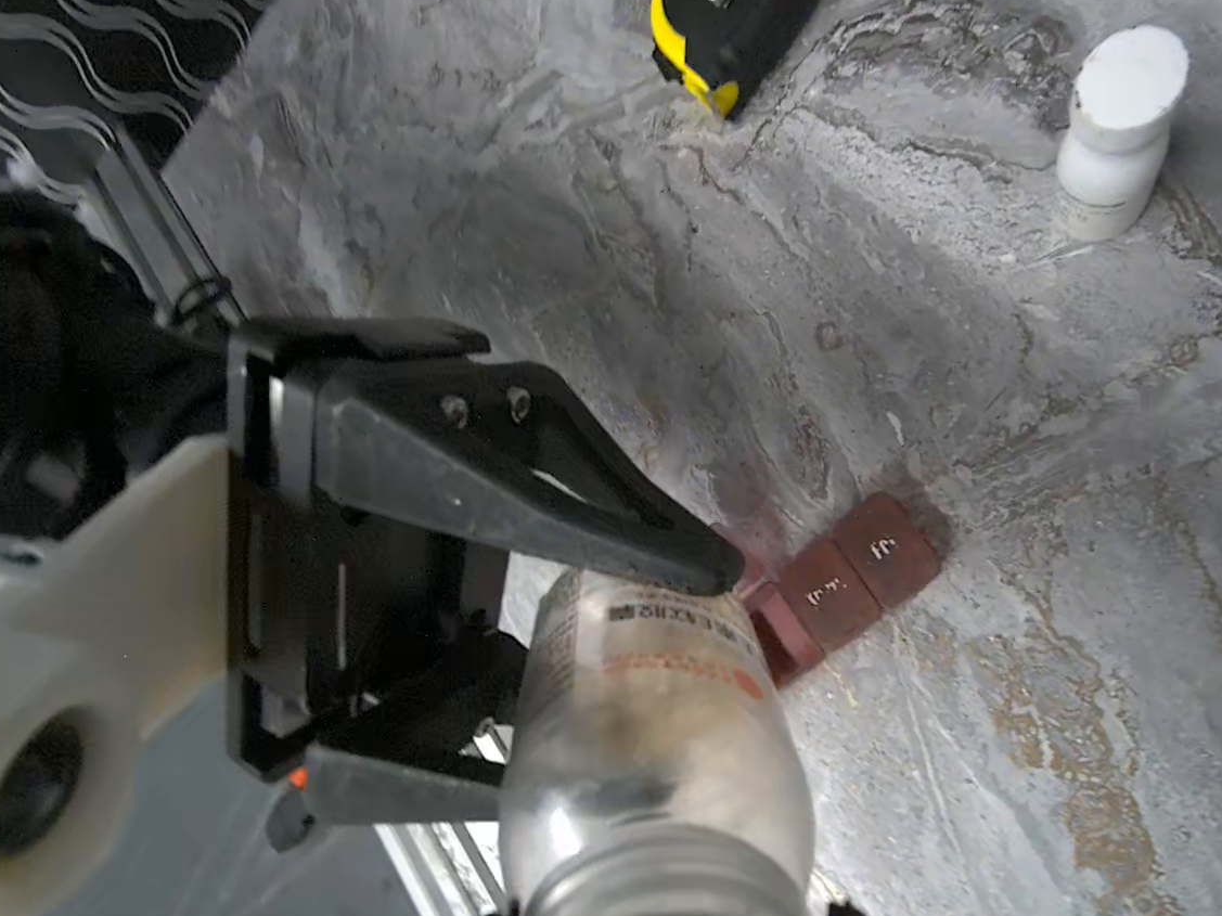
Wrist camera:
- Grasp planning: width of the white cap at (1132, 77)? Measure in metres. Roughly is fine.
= 0.03
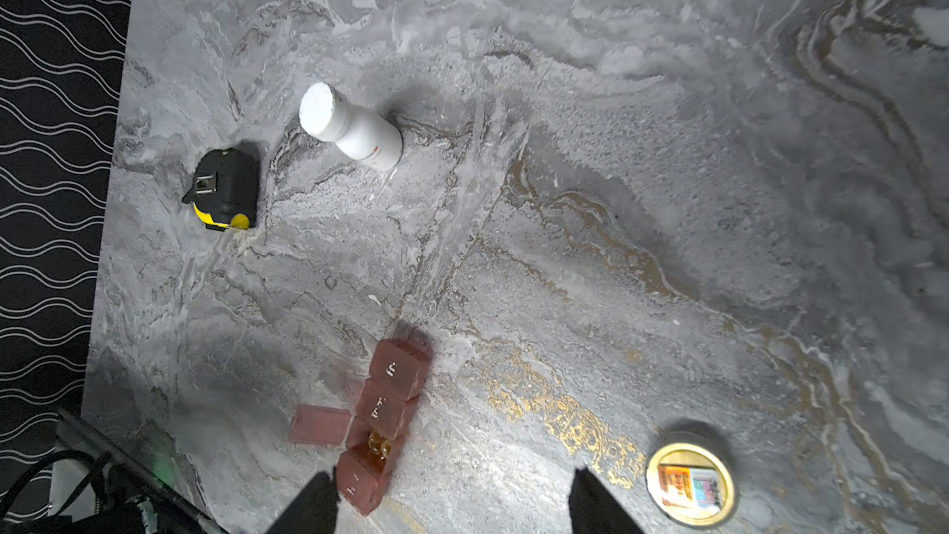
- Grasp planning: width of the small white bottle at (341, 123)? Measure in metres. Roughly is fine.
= 0.03
